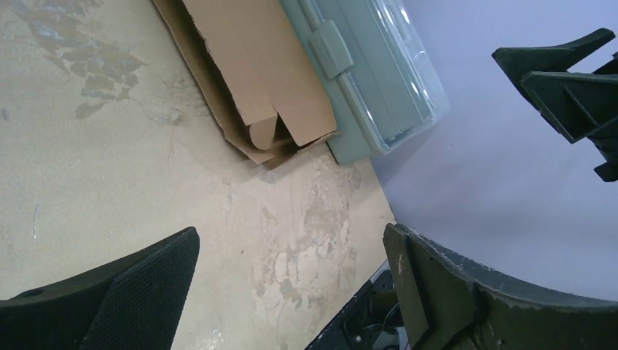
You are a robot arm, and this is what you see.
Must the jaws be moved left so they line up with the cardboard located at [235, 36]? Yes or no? Yes
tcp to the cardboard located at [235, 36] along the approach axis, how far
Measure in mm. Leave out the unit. 355
